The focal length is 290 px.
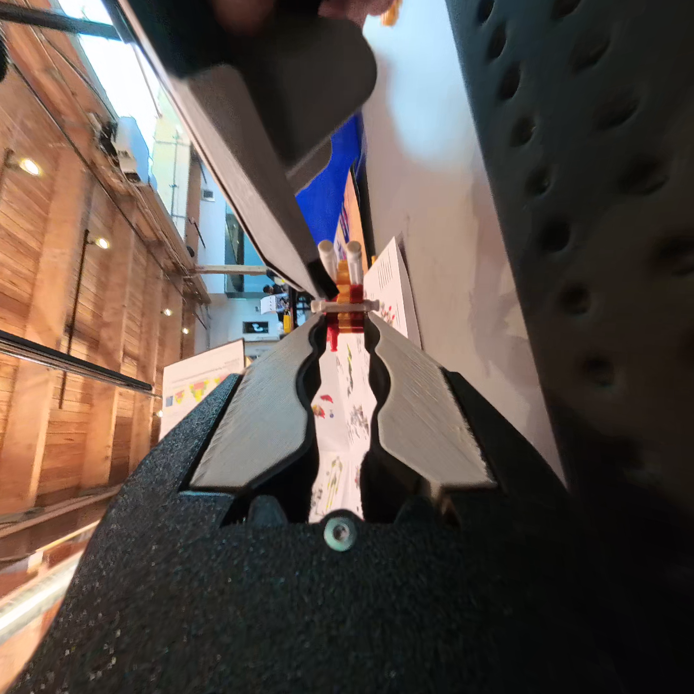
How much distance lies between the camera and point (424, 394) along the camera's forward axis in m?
0.086

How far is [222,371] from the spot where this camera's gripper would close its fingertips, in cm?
48.5

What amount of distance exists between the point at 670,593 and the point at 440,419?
0.064m

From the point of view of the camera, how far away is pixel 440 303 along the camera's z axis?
0.197 meters

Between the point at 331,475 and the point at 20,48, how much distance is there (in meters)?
5.117

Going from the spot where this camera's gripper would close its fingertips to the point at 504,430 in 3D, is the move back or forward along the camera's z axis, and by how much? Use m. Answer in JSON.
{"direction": "back", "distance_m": 0.077}

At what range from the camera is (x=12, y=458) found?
2.709 metres

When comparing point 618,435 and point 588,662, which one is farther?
point 618,435

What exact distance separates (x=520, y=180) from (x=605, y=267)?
48 millimetres

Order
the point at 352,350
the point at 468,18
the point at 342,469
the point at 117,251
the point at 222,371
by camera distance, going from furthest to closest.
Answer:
the point at 117,251 > the point at 222,371 > the point at 342,469 > the point at 352,350 > the point at 468,18

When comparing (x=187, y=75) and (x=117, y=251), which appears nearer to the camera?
(x=187, y=75)

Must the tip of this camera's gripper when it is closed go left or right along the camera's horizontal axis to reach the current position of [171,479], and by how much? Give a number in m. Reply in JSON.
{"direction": "left", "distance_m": 0.039}

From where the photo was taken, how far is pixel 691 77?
0.062m

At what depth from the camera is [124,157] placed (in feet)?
11.865

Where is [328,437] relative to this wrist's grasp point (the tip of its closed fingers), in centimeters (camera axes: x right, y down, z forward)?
(-3.1, 16.7, 33.4)

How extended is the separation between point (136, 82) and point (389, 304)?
6483mm

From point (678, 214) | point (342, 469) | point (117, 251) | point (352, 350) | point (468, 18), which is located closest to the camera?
point (678, 214)

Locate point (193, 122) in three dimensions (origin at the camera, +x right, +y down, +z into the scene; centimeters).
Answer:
(-3.9, -5.7, 7.4)

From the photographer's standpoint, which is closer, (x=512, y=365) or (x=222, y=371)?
(x=512, y=365)

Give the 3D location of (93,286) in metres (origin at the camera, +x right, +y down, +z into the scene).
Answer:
(-3.600, -0.865, 4.134)

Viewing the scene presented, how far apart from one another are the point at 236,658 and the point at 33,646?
4.838 metres

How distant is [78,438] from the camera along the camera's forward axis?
3.757 metres

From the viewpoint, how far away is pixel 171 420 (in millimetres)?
636

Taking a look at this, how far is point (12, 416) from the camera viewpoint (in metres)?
2.789

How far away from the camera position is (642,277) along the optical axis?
7.2 centimetres

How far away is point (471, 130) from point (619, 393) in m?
0.156

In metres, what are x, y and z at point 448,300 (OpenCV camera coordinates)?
(0.065, -0.030, 0.187)
